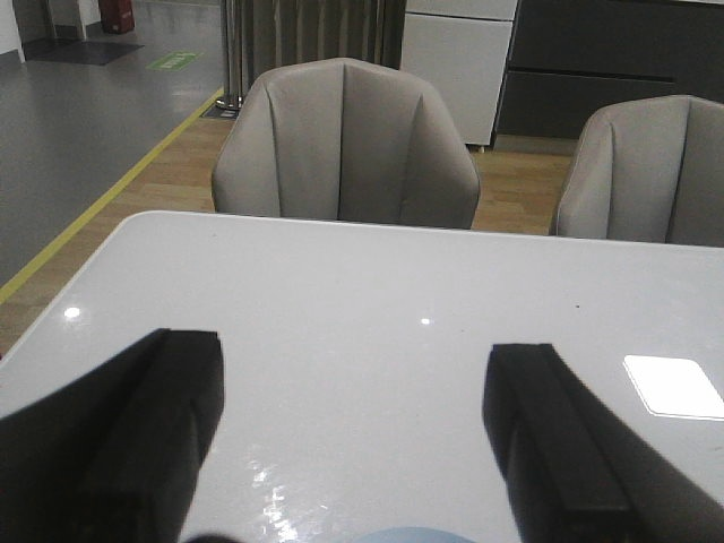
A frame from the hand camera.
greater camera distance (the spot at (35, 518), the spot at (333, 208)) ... spot at (333, 208)
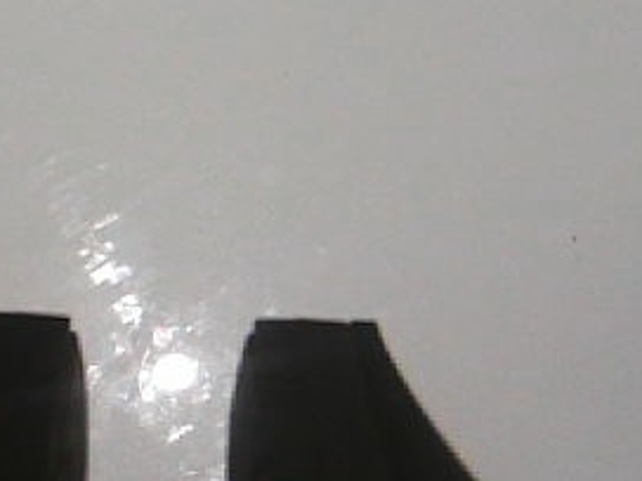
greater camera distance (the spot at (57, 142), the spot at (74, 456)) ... spot at (57, 142)
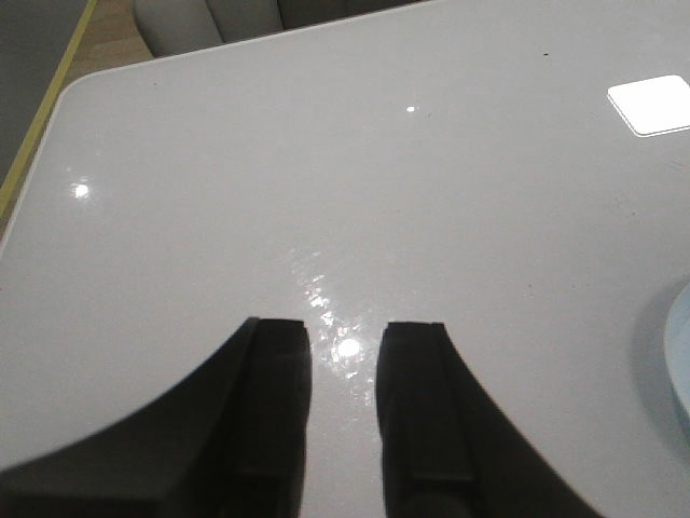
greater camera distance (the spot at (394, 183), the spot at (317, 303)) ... spot at (394, 183)
